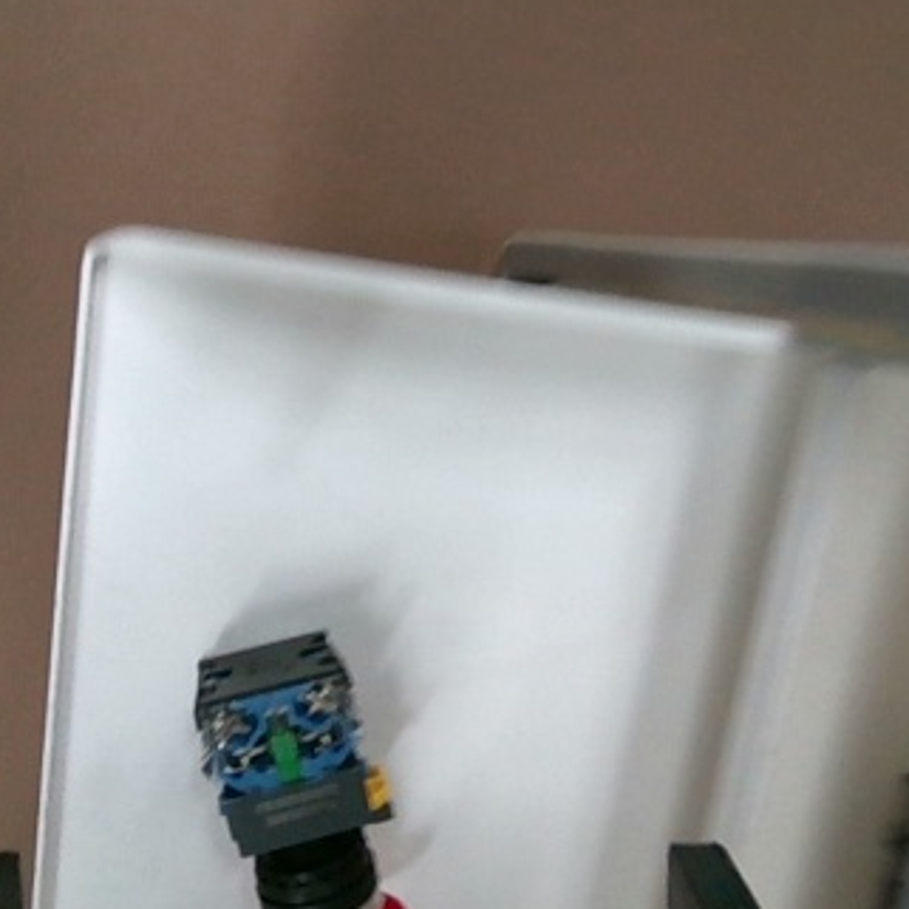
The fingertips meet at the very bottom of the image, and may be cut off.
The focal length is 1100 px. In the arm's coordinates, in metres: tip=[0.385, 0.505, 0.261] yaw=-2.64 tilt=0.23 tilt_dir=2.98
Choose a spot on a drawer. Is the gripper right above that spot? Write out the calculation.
Drawer: pixel (185, 632)
Spot straight below the gripper: (290, 616)
Gap right in the image ~ -0.025 m
Gap up in the image ~ -0.001 m
Image right, in the arm's axes = (cos(yaw), sin(yaw)) = (cos(-2.64), sin(-2.64)) = (-0.877, -0.481)
Image up, in the arm's axes = (-sin(yaw), cos(yaw)) = (0.481, -0.877)
Move = gap right * image right + gap up * image up = -0.025 * (-0.877, -0.481) + (-0.001) * (0.481, -0.877) = (0.021, 0.013) m
Target = tip + move = (0.385, 0.505) + (0.021, 0.013) = (0.406, 0.518) m
Distance to move = sqrt(0.021**2 + 0.013**2) = 0.025 m
Lined up (within 0.02 m)? 0.025 >= 0.02, so no
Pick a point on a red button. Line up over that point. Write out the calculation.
Red button: pixel (307, 836)
Spot straight below the gripper: (290, 616)
Gap right in the image ~ -0.001 m
Gap up in the image ~ -0.039 m
Image right, in the arm's axes = (cos(yaw), sin(yaw)) = (cos(-2.64), sin(-2.64)) = (-0.877, -0.481)
Image up, in the arm's axes = (-sin(yaw), cos(yaw)) = (0.481, -0.877)
Move = gap right * image right + gap up * image up = -0.001 * (-0.877, -0.481) + (-0.039) * (0.481, -0.877) = (-0.018, 0.035) m
Target = tip + move = (0.385, 0.505) + (-0.018, 0.035) = (0.367, 0.540) m
Distance to move = sqrt((-0.018)**2 + 0.035**2) = 0.039 m
Lined up already (within 0.02 m)? 0.039 >= 0.02, so no
